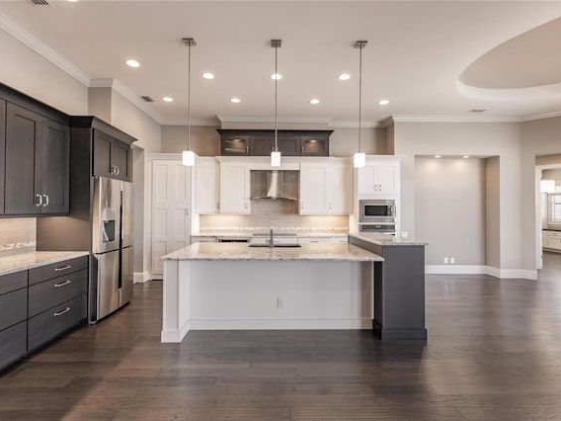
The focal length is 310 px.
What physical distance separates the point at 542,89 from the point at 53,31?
6982mm

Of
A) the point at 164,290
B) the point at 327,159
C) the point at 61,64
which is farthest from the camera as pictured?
the point at 327,159

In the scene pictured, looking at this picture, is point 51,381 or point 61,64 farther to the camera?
point 61,64

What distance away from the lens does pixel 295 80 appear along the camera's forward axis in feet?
14.7

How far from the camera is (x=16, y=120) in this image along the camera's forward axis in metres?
2.84

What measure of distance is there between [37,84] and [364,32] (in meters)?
3.70

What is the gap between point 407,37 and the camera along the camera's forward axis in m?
3.34

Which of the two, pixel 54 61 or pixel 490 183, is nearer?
pixel 54 61

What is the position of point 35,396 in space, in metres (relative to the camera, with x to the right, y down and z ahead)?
(-1.78, 1.35, 2.24)

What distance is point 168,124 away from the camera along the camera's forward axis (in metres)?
6.49

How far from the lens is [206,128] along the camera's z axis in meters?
6.56

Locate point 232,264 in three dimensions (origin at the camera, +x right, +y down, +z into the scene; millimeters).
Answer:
(-544, 611, 3516)

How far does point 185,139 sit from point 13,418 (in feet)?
17.4

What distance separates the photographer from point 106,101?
4.48 metres

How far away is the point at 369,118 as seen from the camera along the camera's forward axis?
6250 mm

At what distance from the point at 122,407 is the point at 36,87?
138 inches

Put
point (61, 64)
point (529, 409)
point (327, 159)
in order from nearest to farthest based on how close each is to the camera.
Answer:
point (529, 409) < point (61, 64) < point (327, 159)

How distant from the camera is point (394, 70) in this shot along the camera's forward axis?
13.7ft

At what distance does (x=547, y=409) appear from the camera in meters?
2.15

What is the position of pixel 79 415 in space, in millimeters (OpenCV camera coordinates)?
(-1330, 1357, 2044)

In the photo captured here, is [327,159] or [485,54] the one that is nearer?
[485,54]

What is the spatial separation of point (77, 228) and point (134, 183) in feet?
7.58

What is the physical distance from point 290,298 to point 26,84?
3.76 m
